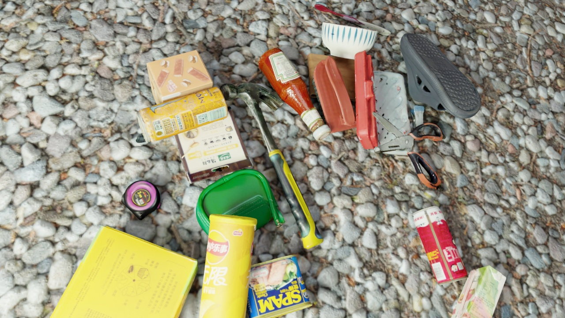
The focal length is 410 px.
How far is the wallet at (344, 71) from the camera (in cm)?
85.9
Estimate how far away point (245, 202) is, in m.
0.648
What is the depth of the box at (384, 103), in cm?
82.5
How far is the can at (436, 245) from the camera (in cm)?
73.1
